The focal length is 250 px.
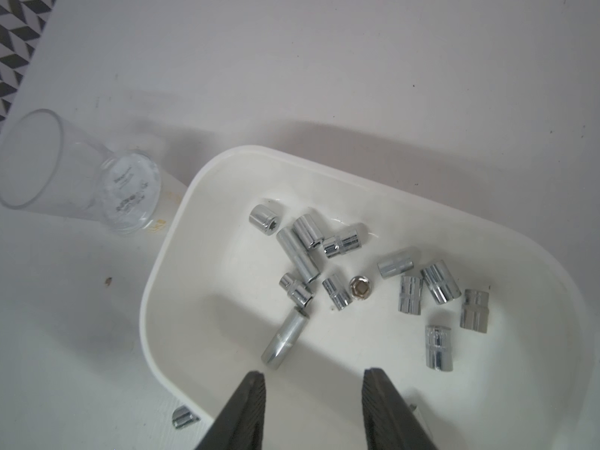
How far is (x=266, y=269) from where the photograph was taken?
221 mm

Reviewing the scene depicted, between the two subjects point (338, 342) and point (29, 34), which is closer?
point (338, 342)

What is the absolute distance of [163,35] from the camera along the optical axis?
321 millimetres

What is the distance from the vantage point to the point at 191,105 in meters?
0.283

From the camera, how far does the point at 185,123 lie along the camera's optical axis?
0.279 m

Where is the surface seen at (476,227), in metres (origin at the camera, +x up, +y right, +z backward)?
(-0.002, 0.091, -0.133)

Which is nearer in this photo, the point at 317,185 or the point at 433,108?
the point at 317,185

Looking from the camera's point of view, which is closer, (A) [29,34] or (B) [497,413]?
(B) [497,413]

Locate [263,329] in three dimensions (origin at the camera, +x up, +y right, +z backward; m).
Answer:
(-0.084, -0.031, -0.211)

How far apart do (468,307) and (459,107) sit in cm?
14.7

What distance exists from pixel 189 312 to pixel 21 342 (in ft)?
0.818

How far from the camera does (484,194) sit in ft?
0.641

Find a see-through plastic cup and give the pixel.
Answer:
(75, 175)

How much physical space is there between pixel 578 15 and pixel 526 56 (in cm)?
4.5

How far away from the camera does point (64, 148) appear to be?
0.195 m

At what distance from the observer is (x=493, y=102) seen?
0.207 metres

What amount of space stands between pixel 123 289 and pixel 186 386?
15.0 cm

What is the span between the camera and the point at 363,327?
0.194 meters
